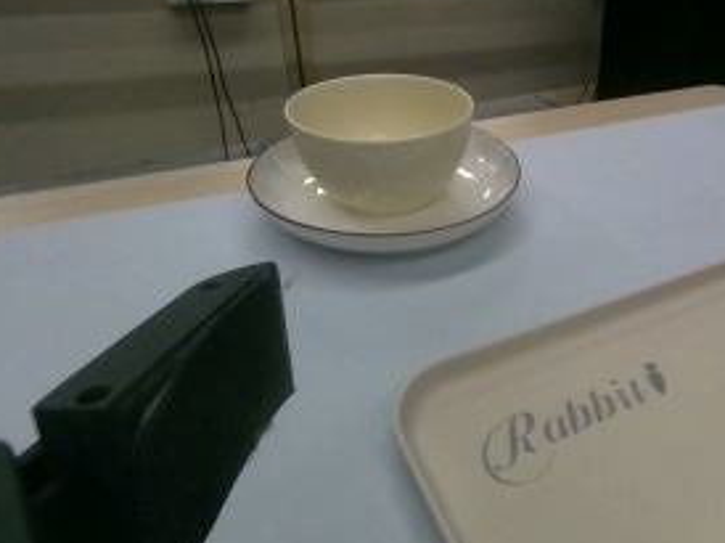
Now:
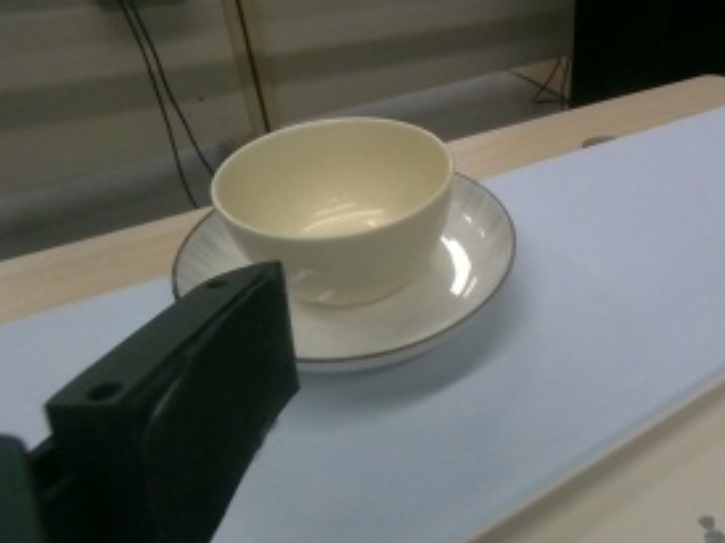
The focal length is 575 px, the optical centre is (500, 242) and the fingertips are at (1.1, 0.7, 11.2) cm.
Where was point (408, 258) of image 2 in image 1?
[430, 181]
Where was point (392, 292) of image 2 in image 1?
[415, 210]
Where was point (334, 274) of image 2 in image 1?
[372, 177]
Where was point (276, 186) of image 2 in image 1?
[330, 116]
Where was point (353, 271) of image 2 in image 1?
[385, 179]
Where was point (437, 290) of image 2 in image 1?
[452, 208]
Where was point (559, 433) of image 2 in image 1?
[540, 308]
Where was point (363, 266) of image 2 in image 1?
[393, 177]
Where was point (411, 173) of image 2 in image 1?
[438, 118]
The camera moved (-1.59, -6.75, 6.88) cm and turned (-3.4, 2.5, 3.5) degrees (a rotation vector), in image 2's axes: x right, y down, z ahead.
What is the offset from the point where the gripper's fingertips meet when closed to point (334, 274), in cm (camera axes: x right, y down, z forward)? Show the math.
Same point in image 1: (372, 177)
Lens distortion: small
Corrected for the turn = (372, 177) rotated by (3.4, -2.5, -3.5) degrees = (339, 150)
Shift in y = 150 − 274 = -124 px
Pixels from centre = 150 − 242 = -92 px
Depth = (focal length × move down − pixels from centre × move ahead) / shift = (575 × (-6.75) − (-92) × 6.88) / (-124) = (-3881.25 − (-632.96)) / (-124) = -3248.29 / (-124) = 26.2 cm
Right of the camera = (x − centre x) × depth / focal length = (334 − 500) × 26.2 / 575 = -7.6 cm
Down from the camera = (y − centre y) × depth / focal length = (274 − 242) × 26.2 / 575 = 1.5 cm
Offset = (right, down, depth) − fingertips = (-7.6, 1.5, 26.2) − (1.1, 0.7, 11.2) = (-8.7, 0.8, 15.0) cm
Between the fingers? no
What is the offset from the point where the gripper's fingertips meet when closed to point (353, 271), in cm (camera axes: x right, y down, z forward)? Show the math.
Same point in image 1: (385, 179)
Lens distortion: small
Corrected for the turn = (385, 179) rotated by (3.4, -2.5, -3.5) degrees = (353, 151)
Shift in y = 151 − 271 = -120 px
Pixels from centre = 151 − 242 = -91 px
Depth = (focal length × move down − pixels from centre × move ahead) / shift = (575 × (-6.75) − (-91) × 6.88) / (-120) = (-3881.25 − (-626.08)) / (-120) = -3255.17 / (-120) = 27.1 cm
Right of the camera = (x − centre x) × depth / focal length = (353 − 500) × 27.1 / 575 = -6.9 cm
Down from the camera = (y − centre y) × depth / focal length = (271 − 242) × 27.1 / 575 = 1.4 cm
Offset = (right, down, depth) − fingertips = (-6.9, 1.4, 27.1) − (1.1, 0.7, 11.2) = (-8.0, 0.7, 15.9) cm
Between the fingers? no
